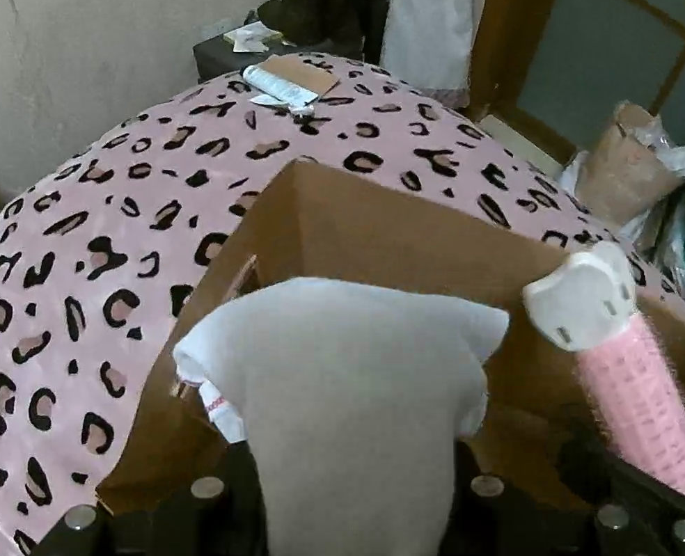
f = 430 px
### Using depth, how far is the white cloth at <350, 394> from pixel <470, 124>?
About 47.4 centimetres

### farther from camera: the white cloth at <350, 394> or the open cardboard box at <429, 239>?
The open cardboard box

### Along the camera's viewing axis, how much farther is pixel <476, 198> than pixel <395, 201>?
About 22.0 centimetres

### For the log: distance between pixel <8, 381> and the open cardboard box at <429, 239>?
About 34.8 centimetres

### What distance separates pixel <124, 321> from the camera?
About 30.8 centimetres

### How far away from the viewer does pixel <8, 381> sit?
About 27.3 centimetres

